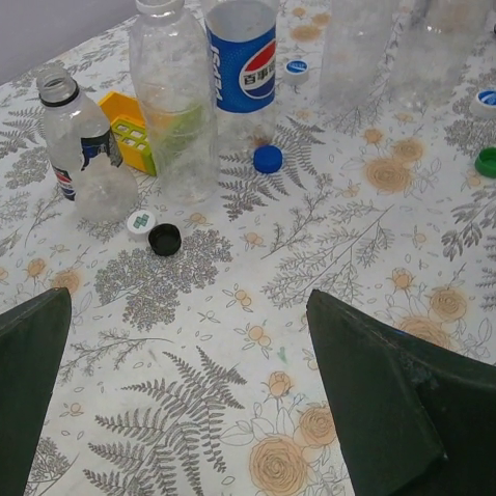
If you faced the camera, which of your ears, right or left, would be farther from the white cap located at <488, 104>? right
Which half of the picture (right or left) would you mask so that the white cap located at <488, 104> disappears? right
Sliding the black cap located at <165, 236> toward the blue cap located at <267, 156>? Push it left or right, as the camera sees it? right
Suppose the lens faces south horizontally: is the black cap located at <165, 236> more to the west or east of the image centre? east
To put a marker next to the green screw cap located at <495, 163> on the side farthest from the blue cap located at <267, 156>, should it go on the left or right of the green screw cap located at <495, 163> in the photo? right
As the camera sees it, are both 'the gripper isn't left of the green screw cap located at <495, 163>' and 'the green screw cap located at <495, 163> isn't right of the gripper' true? no
